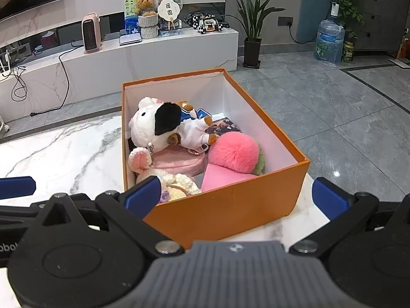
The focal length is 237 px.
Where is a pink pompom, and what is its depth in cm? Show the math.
Pixel: (235, 152)
Edges: (213, 144), (258, 158)
Size in pixels = √((258 - 213)² + (158 - 144)²) = 47 px
Actual size ≈ 7.6 cm
Distance from the camera = focal length × actual size / size in pixels = 237 × 7.6 / 47 = 38.3 cm
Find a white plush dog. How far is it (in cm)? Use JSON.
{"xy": [160, 128], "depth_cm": 32.6}
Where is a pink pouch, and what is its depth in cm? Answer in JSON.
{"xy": [179, 163], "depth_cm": 36.4}
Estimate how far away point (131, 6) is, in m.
1.368
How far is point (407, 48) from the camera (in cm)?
273.3
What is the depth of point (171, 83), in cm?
45.5
